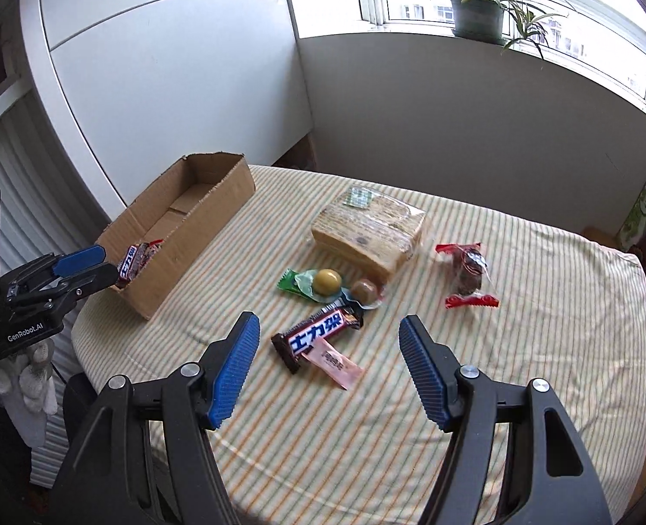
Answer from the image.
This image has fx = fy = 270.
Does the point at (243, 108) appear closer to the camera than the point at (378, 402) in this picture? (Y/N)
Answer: N
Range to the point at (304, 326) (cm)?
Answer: about 22.5 centimeters
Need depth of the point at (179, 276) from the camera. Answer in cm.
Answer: about 30.1 centimeters
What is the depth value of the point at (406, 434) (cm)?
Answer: about 16.7 centimeters
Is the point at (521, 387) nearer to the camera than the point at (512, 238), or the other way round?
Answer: the point at (521, 387)
